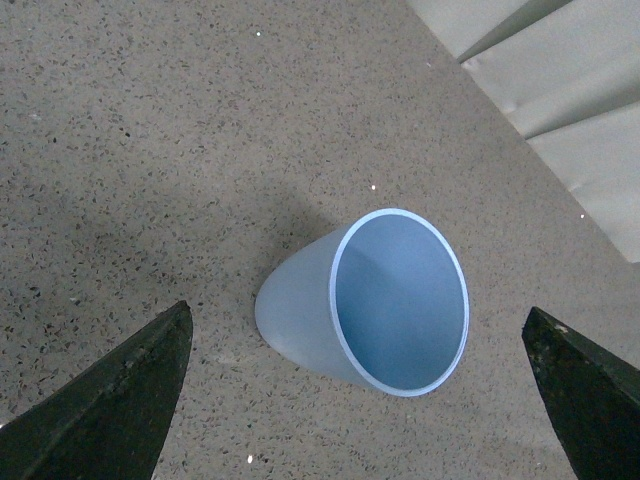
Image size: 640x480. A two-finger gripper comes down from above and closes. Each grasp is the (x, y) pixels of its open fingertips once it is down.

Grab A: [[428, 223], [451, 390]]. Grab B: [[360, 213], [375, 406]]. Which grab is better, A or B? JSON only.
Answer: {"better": "B", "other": "slips"}

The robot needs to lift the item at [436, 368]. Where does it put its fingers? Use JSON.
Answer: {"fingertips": [[349, 212], [379, 404]]}

